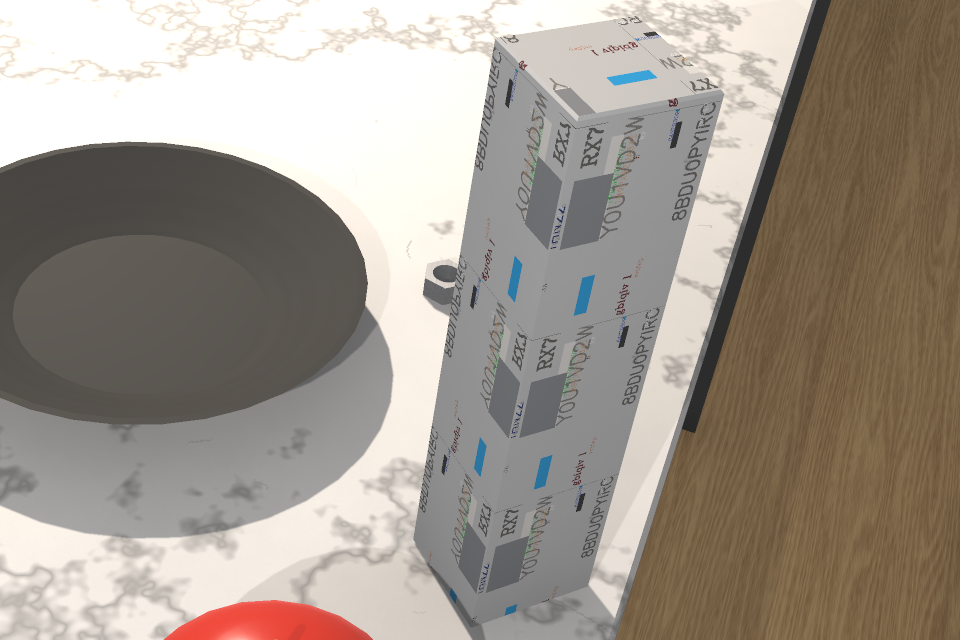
Input: The plate at x=166, y=283: less than 0.8 metres from camera?
Output: Yes.
Input: Tell which is farther away: the box at x=557, y=304 or the surface at x=875, y=287.
Output: The surface at x=875, y=287.
Input: please estimate depth for the surface at x=589, y=299
Report lengths in meters.
Output: Approximately 0.398 metres.
Input: i need the depth for the nut at x=440, y=281
Report lengths in meters.
Output: Approximately 0.586 metres.
Input: Along the viewing direction, how far away is the surface at x=83, y=360? Report lengths in meters.
Output: Approximately 0.532 metres.
Input: What's the distance to the surface at x=521, y=176 from the camera position? Report lengths in meters.
Output: Approximately 0.382 metres.
Input: Determine whether the surface at x=888, y=488 is positioned farther from the camera than the surface at x=469, y=161.
Output: Yes.
Input: Distance of the surface at x=504, y=243 from the lens? Report lengths in meters.
Output: Approximately 0.397 metres.
